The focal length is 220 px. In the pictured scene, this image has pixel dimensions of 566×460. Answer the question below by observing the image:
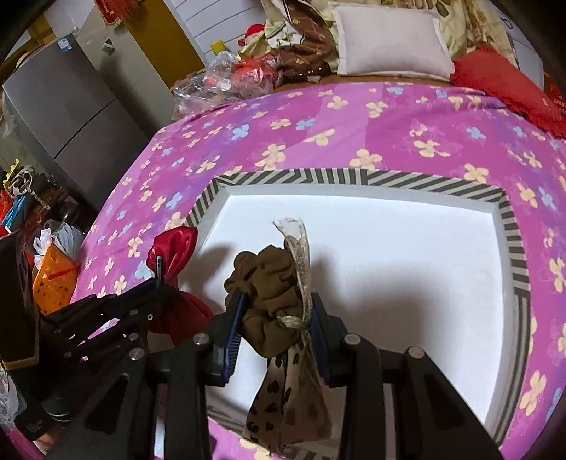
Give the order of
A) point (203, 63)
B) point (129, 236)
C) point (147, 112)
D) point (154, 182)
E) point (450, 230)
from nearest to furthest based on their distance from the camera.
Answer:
point (450, 230) → point (129, 236) → point (154, 182) → point (203, 63) → point (147, 112)

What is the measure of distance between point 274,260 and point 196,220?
15.0 cm

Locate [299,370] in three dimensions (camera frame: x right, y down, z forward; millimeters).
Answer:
(13, 62, 91)

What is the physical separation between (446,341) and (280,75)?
82.3 cm

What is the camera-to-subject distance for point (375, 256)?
166 millimetres

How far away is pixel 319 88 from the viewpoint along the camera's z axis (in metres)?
0.413

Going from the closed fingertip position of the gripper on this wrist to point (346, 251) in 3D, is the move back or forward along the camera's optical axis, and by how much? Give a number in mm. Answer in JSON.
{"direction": "forward", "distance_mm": 50}

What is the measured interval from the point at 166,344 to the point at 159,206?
0.263 meters

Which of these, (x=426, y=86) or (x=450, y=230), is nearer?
(x=450, y=230)

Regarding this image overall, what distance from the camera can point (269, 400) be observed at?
88 millimetres

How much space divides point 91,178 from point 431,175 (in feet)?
4.483

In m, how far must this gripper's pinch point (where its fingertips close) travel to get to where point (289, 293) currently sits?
0.017

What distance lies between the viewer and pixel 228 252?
0.229 m

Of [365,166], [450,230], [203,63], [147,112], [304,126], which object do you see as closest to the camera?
[450,230]

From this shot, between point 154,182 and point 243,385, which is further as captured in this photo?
point 154,182

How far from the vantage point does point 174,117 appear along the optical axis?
0.767m

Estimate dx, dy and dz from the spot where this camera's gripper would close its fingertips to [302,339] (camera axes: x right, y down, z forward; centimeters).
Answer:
(1.4, 1.4, -2.6)

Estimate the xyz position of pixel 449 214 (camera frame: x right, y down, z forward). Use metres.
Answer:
(0.166, -0.026, 0.153)

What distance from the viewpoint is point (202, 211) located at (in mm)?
248

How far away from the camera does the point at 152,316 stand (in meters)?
0.139

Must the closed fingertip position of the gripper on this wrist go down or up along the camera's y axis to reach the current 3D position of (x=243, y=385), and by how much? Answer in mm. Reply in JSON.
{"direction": "down", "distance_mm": 81}

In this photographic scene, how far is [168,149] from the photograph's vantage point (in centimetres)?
51.9

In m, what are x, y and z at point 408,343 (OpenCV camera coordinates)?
(0.097, 0.072, 0.121)

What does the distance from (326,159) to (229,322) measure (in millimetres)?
228

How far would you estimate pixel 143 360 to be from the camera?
0.061m

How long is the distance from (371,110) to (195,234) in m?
0.323

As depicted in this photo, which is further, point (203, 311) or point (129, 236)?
point (129, 236)
